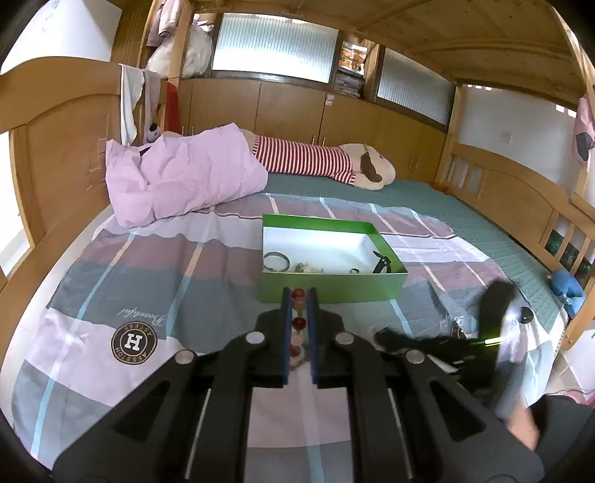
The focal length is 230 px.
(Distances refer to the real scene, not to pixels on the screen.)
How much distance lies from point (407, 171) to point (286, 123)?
3.079ft

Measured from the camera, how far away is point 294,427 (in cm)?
20.2

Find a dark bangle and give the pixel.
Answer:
[276, 261]

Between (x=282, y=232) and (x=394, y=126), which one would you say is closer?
(x=282, y=232)

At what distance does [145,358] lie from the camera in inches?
9.15

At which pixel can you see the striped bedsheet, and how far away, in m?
(148,267), 0.387 m

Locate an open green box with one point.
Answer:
[334,286]

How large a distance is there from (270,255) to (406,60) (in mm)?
1606

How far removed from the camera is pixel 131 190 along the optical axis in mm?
466

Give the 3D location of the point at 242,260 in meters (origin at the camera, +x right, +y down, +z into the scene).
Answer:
(-0.115, 0.051, 0.469)

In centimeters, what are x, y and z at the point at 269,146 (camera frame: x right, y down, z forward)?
(-13.7, -42.8, 103.6)

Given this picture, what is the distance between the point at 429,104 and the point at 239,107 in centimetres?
135.5

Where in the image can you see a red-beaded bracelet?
(299,323)

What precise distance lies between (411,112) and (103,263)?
1821mm

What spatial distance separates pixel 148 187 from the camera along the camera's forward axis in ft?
1.665

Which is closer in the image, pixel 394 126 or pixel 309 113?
pixel 309 113

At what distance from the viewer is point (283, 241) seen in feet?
1.773

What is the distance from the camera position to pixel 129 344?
0.240 metres

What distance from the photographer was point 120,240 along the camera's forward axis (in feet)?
1.422

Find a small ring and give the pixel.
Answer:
(354, 271)

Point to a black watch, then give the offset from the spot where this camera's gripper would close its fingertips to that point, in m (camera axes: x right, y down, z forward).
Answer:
(382,264), offset (0.164, 0.020, 0.287)

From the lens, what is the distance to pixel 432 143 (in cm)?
142.7

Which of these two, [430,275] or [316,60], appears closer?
[430,275]
